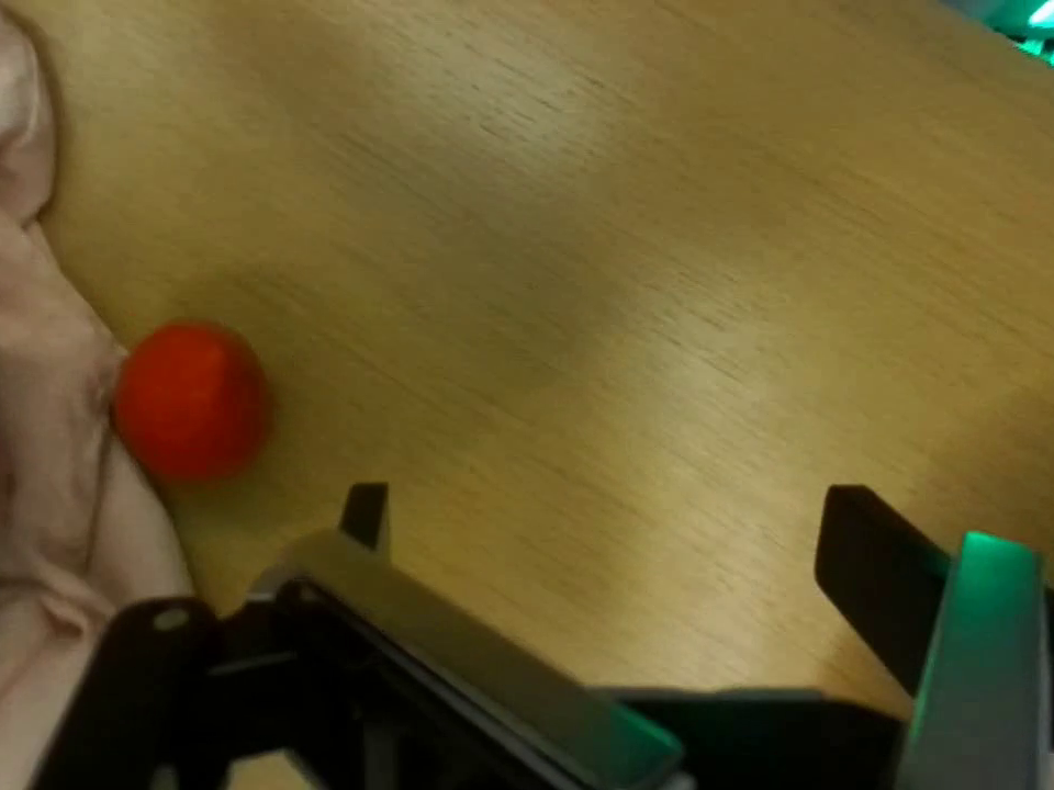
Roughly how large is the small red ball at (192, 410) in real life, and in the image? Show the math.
Physical size ~ 4.6 cm
Edge pixels: (192, 323), (192, 480)
Apparent size = 480 - 323 = 157 px
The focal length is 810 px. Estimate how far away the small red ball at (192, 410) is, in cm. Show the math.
Depth = focal length * physical size / apparent size = 810 * 4.6 / 157 = 23.7 cm
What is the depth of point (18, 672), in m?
0.212
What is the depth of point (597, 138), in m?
0.271
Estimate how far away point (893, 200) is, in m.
0.268
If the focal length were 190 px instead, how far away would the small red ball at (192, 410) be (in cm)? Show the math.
Depth = focal length * physical size / apparent size = 190 * 4.6 / 157 = 5.6 cm
